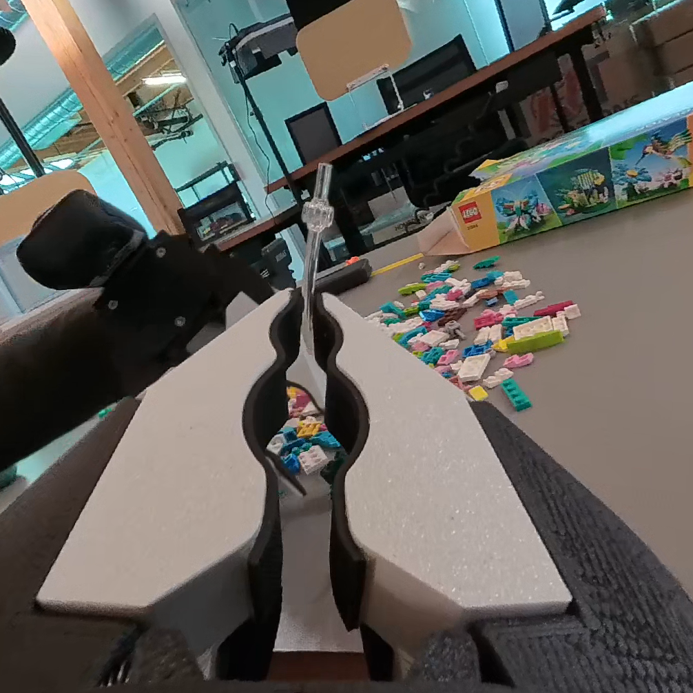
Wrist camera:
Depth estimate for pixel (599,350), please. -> About 324 millimetres.
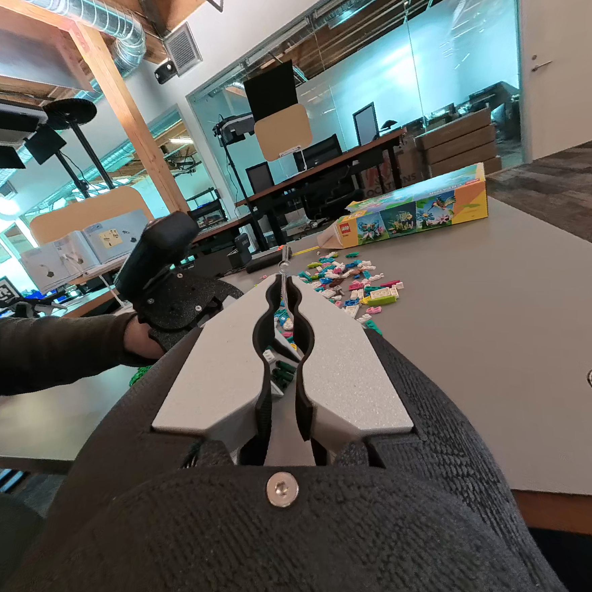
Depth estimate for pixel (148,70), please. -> About 3694 millimetres.
